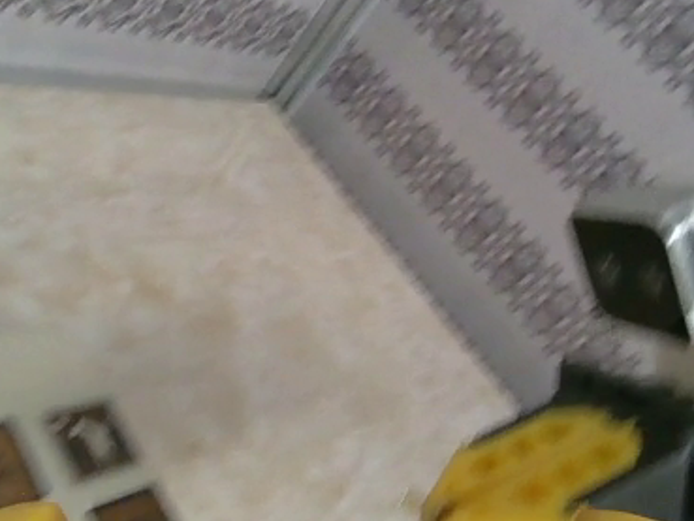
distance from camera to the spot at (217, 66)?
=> 83.2cm.
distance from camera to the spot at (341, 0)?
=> 86.8cm.
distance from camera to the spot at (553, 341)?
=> 79.6cm.
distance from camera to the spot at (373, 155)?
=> 89.0cm.
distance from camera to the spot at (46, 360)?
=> 33.5cm.
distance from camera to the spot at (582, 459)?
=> 20.4cm.
